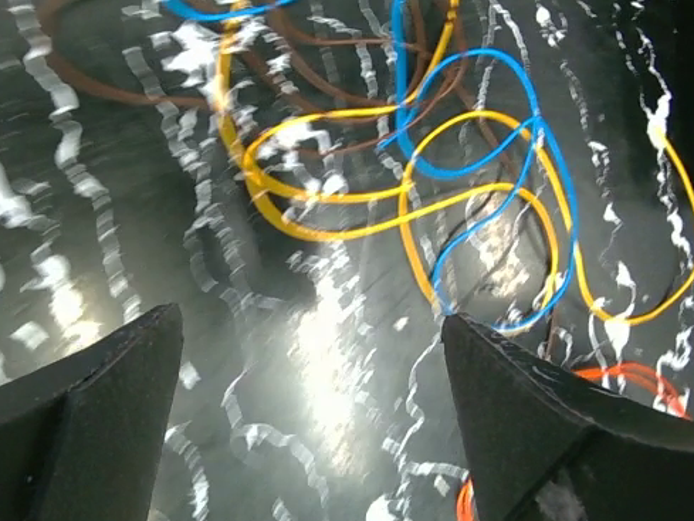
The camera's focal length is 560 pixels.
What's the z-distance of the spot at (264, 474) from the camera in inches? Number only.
10.3
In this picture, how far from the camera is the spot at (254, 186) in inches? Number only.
9.6
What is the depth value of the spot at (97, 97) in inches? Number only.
8.8
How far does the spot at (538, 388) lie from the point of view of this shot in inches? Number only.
3.7
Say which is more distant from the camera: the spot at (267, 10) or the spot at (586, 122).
spot at (586, 122)
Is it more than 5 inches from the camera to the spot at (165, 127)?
Yes
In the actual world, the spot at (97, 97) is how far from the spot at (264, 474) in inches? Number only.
7.3
